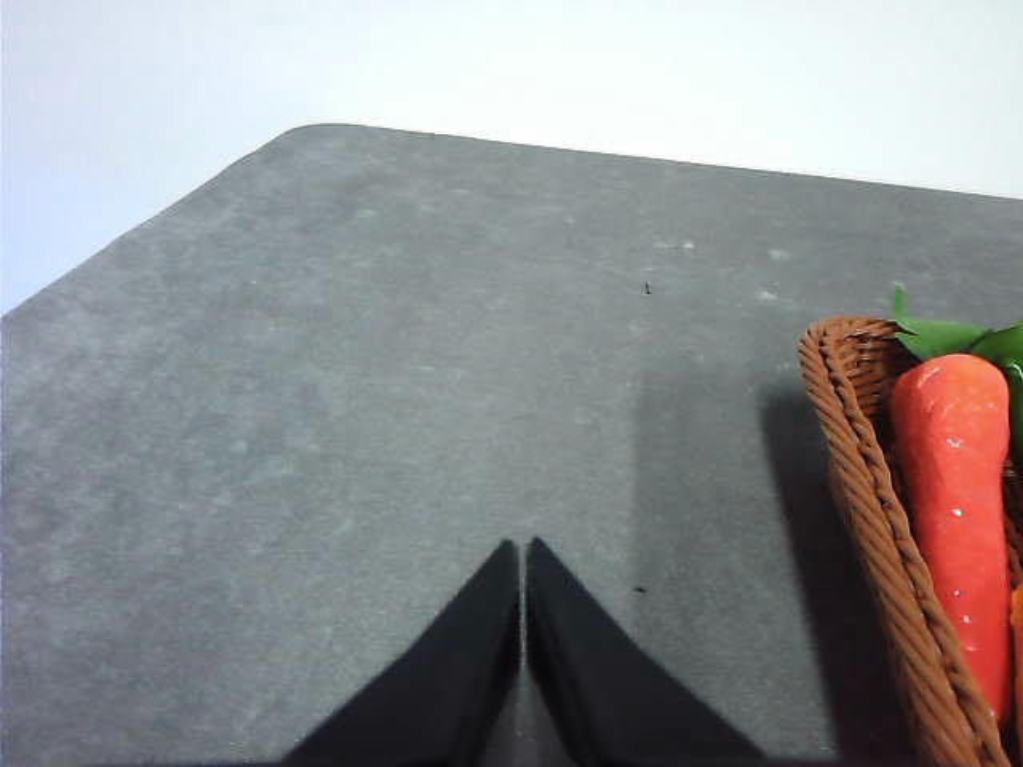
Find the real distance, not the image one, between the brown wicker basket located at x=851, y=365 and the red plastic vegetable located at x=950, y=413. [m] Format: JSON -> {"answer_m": 0.051}
